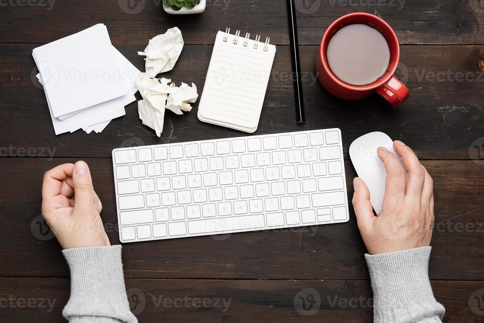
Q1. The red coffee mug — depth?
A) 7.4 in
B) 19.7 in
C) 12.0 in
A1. B) 19.7 in

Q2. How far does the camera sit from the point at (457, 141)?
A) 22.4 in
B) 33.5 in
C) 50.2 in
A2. A) 22.4 in

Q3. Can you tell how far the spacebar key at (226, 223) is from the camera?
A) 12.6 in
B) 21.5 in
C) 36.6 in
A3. B) 21.5 in

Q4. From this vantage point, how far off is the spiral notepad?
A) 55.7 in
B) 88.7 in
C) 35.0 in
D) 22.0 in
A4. D) 22.0 in

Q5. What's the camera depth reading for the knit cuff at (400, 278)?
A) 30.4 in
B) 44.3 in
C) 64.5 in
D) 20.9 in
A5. D) 20.9 in

